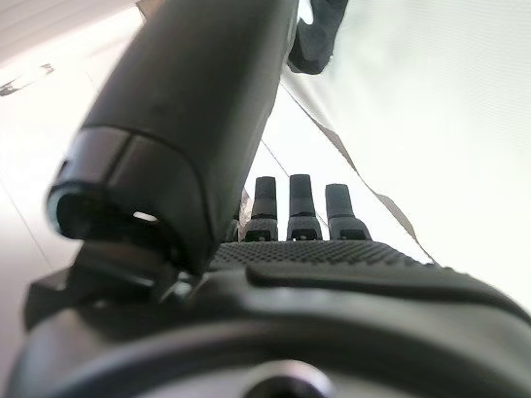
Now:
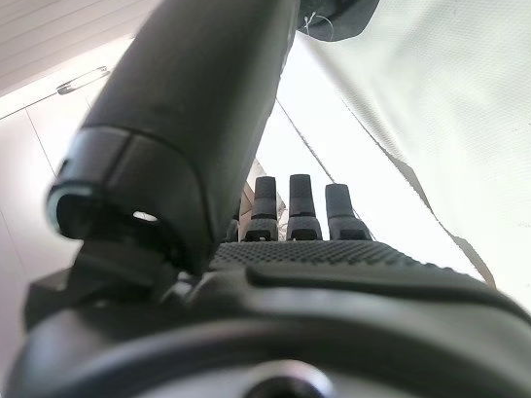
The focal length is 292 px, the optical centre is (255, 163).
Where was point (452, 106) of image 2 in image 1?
[359, 74]
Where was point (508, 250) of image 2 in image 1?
[416, 199]
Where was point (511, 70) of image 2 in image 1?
[395, 35]
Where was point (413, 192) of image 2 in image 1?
[342, 159]
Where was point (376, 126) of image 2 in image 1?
[307, 102]
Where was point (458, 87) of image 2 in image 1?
[361, 56]
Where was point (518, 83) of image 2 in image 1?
[402, 46]
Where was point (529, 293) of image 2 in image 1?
[438, 236]
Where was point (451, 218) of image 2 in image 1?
[373, 178]
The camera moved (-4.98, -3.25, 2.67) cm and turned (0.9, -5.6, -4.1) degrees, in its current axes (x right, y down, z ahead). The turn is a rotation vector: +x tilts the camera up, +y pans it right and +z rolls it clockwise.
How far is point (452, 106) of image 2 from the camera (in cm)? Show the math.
Same point in image 1: (359, 74)
Lens distortion: small
Corrected for the turn = (359, 74) rotated by (-0.9, 5.6, 4.1) degrees = (398, 84)
Parallax in x = 398 - 452 = -54 px
Pixels from centre = 398 - 255 = 143 px
Depth = (focal length · move right - pixels from centre · move ahead) / parallax = (292 · (-4.98) - 143 · 2.67) / (-54) = (-1454.16 - 381.81) / (-54) = -1835.97 / (-54) = 34.0 cm
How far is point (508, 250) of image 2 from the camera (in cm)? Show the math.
Same point in image 1: (416, 199)
Lens distortion: small
Corrected for the turn = (416, 199) rotated by (-0.9, 5.6, 4.1) degrees = (452, 219)
Parallax in x = 452 - 508 = -56 px
Pixels from centre = 452 - 255 = 197 px
Depth = (focal length · move right - pixels from centre · move ahead) / parallax = (292 · (-4.98) - 197 · 2.67) / (-56) = (-1454.16 - 525.99) / (-56) = -1980.15 / (-56) = 35.4 cm
